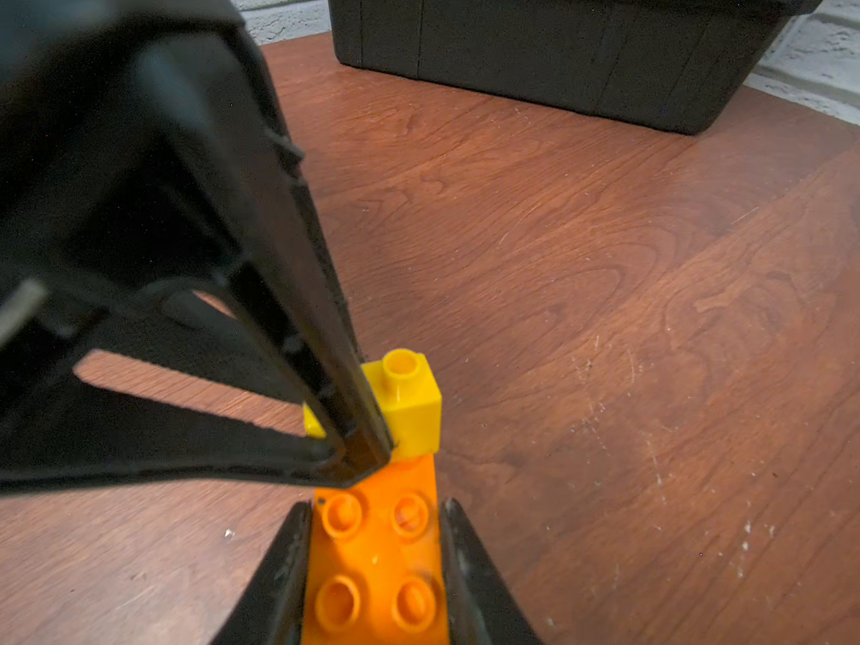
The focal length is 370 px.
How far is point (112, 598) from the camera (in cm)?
12.9
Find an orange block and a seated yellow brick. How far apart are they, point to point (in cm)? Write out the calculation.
Orange block: at (373, 576), depth ≈ 8.1 cm
Seated yellow brick: at (399, 376), depth ≈ 8.8 cm
Gap across the image ≈ 4.1 cm
Depth gap = 8.8 - 8.1 = 0.7 cm
Straight-line distance = √(gap across the image² + depth gap²) = √(4.1² + 0.7²) = 4.2 cm
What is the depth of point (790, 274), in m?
0.229
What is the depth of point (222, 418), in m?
0.077
